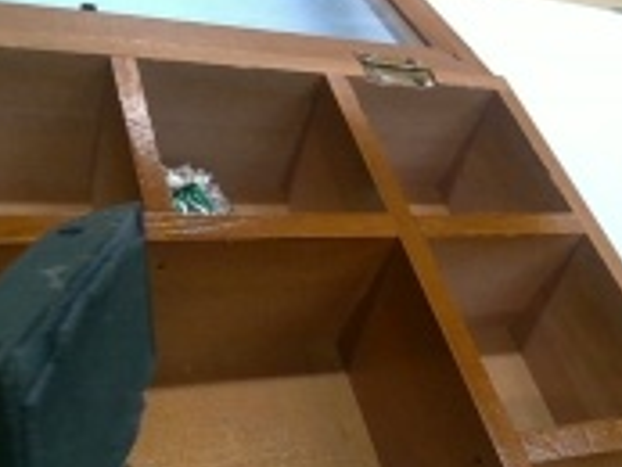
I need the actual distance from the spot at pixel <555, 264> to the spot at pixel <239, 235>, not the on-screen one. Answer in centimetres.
10
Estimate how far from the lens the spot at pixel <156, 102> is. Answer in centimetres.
23
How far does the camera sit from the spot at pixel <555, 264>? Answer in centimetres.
23
